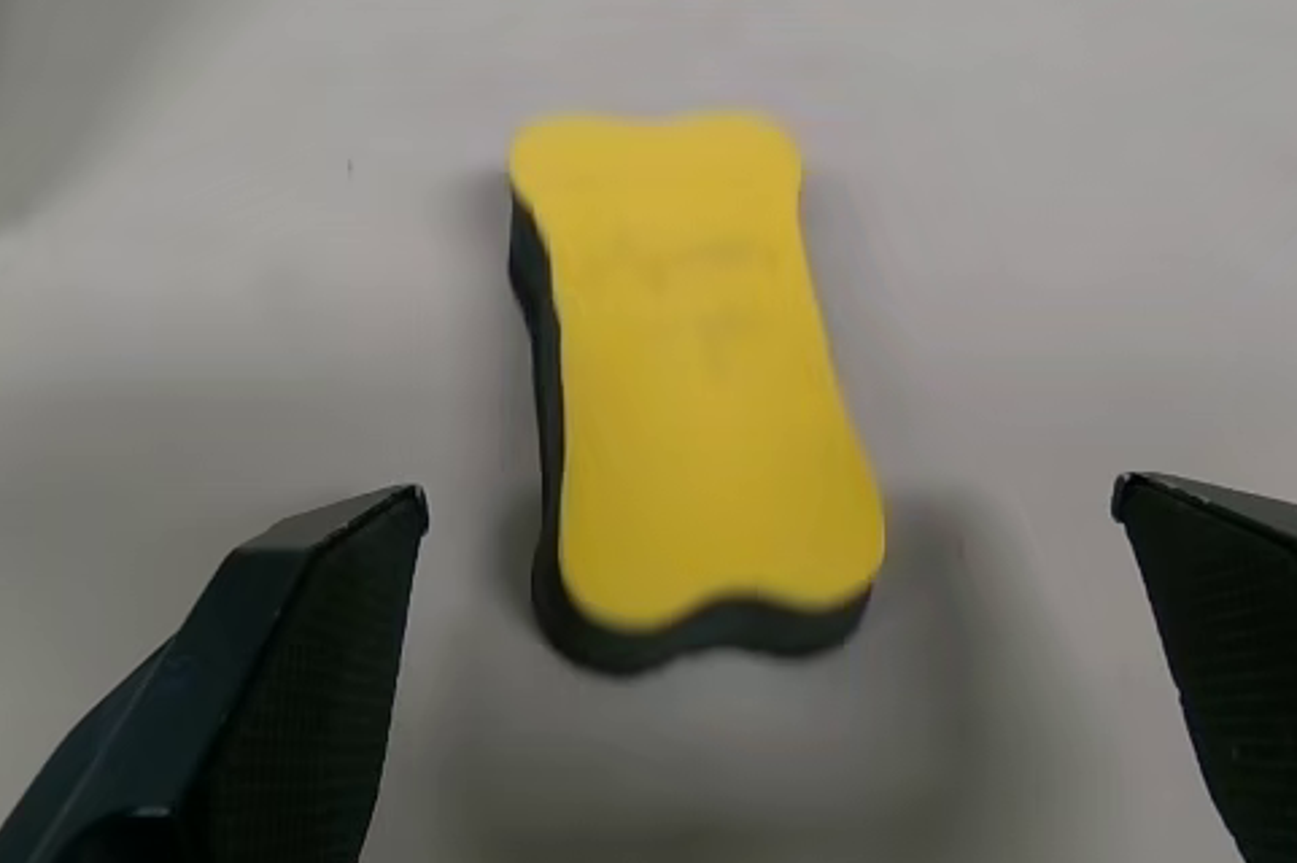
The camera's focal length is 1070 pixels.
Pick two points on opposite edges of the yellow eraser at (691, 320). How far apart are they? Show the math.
Physical span ≈ 6.8 cm
Edges: (678, 120), (714, 647)
Span in the image = √((714 − 678)² + (647 − 120)²) = 528 px
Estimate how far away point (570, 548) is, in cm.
11.0
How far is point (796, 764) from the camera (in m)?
0.120
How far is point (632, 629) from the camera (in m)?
0.108
